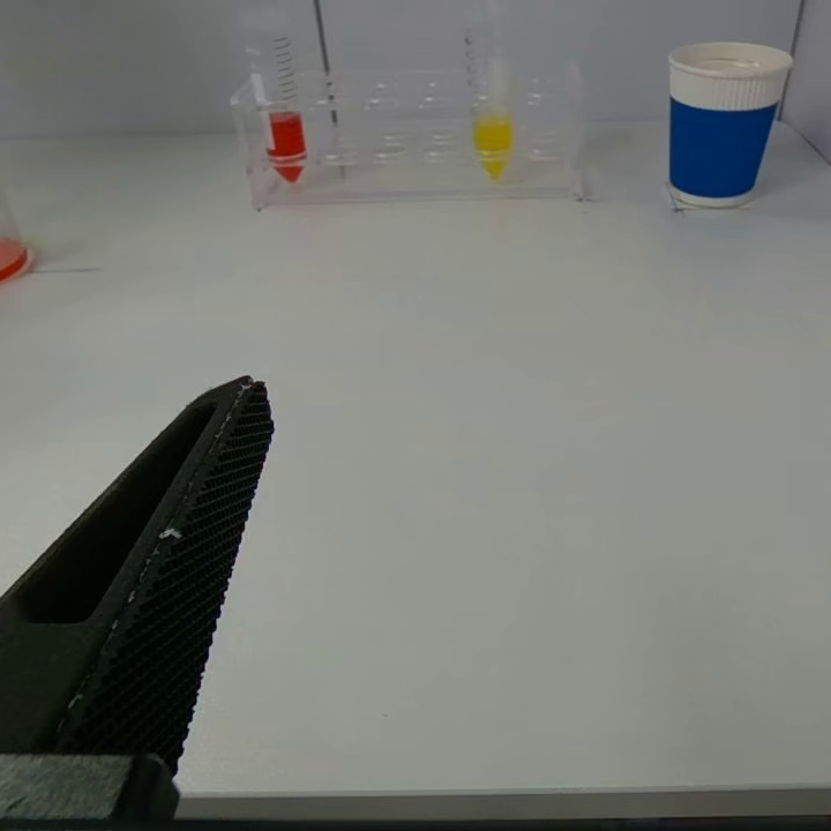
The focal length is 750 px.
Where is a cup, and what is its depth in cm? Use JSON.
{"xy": [728, 76], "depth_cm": 45.1}
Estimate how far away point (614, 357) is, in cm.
38.0
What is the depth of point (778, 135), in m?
0.628
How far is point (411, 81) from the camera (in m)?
0.650
